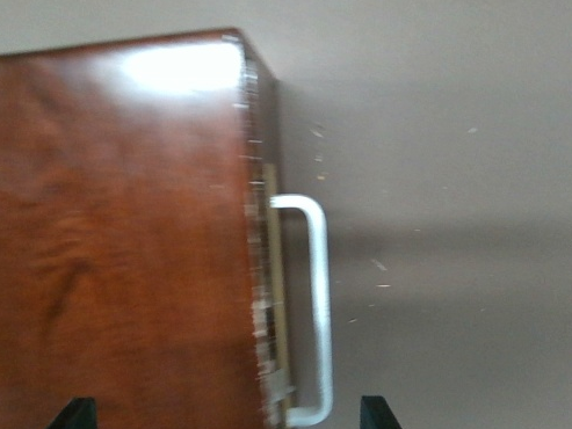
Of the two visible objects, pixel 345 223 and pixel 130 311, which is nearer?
pixel 130 311

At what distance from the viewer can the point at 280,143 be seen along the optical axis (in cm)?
43.7

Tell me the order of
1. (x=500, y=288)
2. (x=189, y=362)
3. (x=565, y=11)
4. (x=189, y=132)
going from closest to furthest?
1. (x=189, y=132)
2. (x=189, y=362)
3. (x=565, y=11)
4. (x=500, y=288)

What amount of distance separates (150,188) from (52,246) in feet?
0.224

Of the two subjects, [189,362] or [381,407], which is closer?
[381,407]

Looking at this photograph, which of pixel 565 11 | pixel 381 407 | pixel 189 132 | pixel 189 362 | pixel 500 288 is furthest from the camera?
pixel 500 288

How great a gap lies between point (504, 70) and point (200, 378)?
14.37 inches

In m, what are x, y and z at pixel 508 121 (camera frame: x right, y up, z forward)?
(0.199, 0.083, 0.422)

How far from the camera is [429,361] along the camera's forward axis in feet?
1.533

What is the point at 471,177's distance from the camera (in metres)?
0.433

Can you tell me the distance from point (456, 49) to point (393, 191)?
135 mm

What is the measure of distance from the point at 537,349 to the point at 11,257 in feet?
1.559

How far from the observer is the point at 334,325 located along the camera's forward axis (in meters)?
0.467

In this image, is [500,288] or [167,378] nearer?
[167,378]

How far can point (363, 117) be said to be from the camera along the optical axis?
430 mm

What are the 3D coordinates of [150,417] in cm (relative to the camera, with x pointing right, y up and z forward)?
(-8.3, -12.4, 26.1)

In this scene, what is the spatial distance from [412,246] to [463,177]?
7.9 cm

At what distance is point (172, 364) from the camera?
0.832 ft

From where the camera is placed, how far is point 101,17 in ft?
1.405

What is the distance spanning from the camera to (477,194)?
435 millimetres

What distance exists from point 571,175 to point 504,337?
16.7cm

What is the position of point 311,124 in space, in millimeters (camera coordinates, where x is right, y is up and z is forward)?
(23, 84, 434)

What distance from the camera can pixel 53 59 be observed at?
0.751 feet
